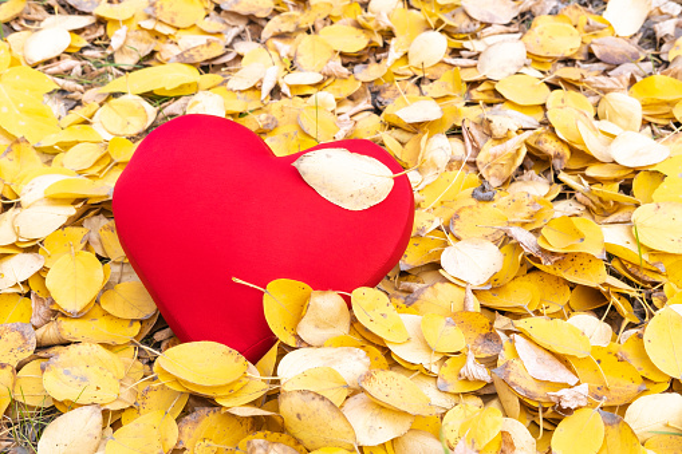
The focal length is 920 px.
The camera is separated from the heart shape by sixty centimetres.
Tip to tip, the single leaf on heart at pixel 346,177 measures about seven centimetres.
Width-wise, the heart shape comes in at nineteen centimetres.
